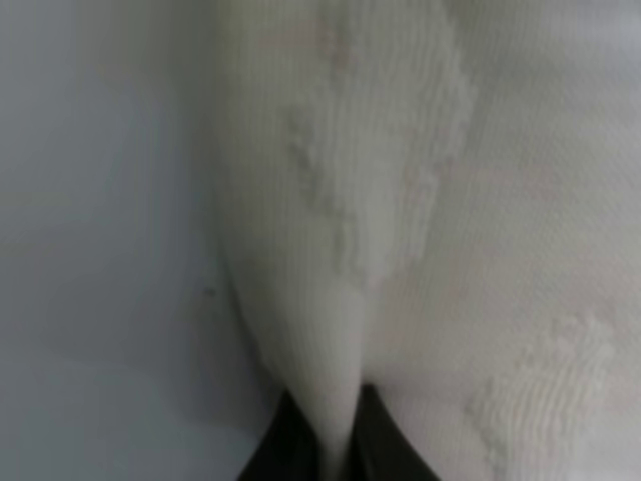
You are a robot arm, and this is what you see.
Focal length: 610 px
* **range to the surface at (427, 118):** 103 millimetres
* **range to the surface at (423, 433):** 119 millimetres
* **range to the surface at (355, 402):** 104 millimetres
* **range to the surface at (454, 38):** 101 millimetres
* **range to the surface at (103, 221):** 111 millimetres
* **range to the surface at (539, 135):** 106 millimetres
